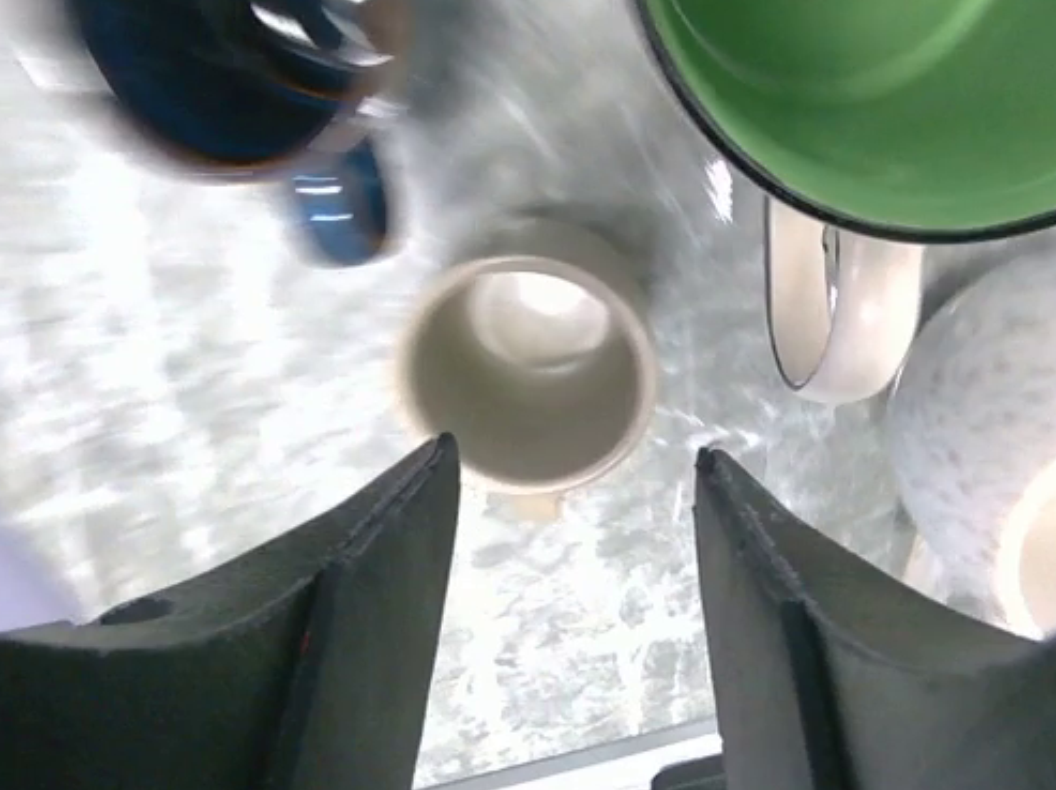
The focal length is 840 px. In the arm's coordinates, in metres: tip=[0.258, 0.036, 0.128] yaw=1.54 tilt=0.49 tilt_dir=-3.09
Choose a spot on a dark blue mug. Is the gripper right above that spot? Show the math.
Dark blue mug: at (238, 5)
Spot straight below the gripper: (609, 278)
Gap right in the image ≈ -0.085 m
Gap up in the image ≈ 0.075 m
Image right, in the arm's axes = (cos(yaw), sin(yaw)) = (cos(1.54), sin(1.54)) = (0.031, 1.000)
Image up, in the arm's axes = (-sin(yaw), cos(yaw)) = (-1.000, 0.031)
Move = gap right × image right + gap up × image up = -0.085 × (0.031, 1.000) + 0.075 × (-1.000, 0.031) = (-0.078, -0.083) m
New position = tip + move = (0.258, 0.036) + (-0.078, -0.083) = (0.180, -0.047) m
Distance to move = √((-0.078)² + (-0.083)²) = 0.114 m
Lined up (within 0.02 m)? 0.114 ≥ 0.02, so no
